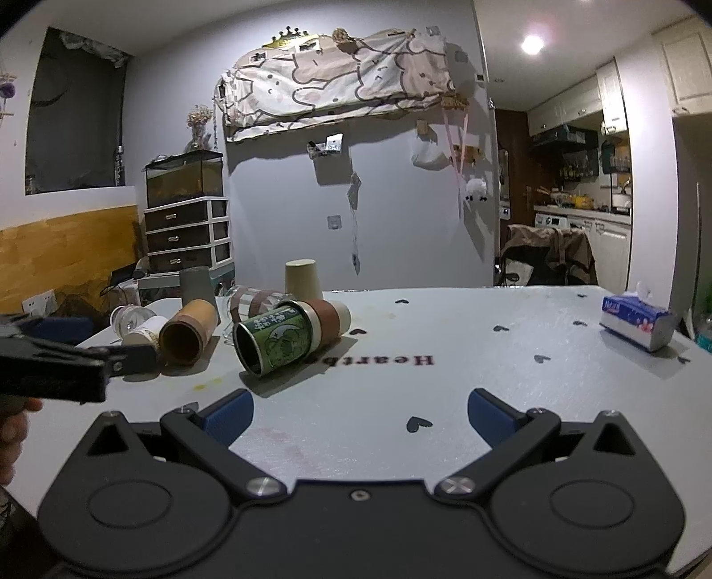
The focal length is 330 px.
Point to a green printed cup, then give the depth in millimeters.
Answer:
(278,337), 398 millimeters

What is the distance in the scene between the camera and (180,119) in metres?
1.218

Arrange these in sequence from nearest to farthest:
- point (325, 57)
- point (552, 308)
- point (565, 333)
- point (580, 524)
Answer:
point (580, 524) < point (565, 333) < point (552, 308) < point (325, 57)

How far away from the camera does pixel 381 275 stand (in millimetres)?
1393

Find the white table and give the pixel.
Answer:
(445,370)

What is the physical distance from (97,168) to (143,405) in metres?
1.515

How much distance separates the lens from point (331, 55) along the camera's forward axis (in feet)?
3.578

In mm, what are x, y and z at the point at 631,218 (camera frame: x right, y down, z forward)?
(1671, -565, 1511)

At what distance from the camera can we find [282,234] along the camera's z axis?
4.513 feet

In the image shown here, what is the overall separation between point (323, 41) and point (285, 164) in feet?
1.954

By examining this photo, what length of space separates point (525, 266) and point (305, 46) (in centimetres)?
135.2

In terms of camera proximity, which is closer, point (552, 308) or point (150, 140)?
point (552, 308)

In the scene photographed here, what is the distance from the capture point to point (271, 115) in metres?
1.174

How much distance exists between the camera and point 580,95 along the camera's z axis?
1.771 m

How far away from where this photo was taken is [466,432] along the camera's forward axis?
0.289 meters

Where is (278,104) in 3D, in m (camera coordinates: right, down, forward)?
(-0.356, -0.854, 1.161)

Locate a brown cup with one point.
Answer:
(189, 332)

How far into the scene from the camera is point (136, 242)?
1380mm

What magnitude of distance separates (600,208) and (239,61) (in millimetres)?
2935

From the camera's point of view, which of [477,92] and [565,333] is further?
[477,92]

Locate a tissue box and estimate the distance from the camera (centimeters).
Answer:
(637, 323), 38.2 centimeters
